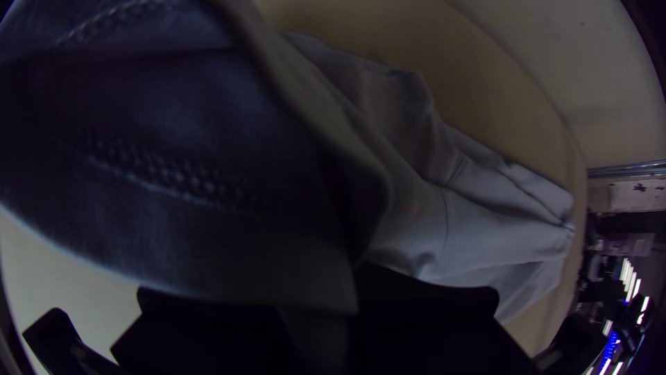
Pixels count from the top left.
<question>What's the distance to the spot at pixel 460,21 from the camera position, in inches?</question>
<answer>8.0</answer>
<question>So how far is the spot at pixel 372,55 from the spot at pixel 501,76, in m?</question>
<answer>0.214</answer>
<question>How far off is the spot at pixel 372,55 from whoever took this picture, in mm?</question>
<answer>156</answer>
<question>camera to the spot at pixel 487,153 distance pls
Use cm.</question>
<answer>17.1</answer>
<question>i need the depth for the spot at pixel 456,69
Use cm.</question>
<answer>18.7</answer>
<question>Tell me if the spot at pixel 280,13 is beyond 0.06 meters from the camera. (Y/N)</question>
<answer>Y.</answer>
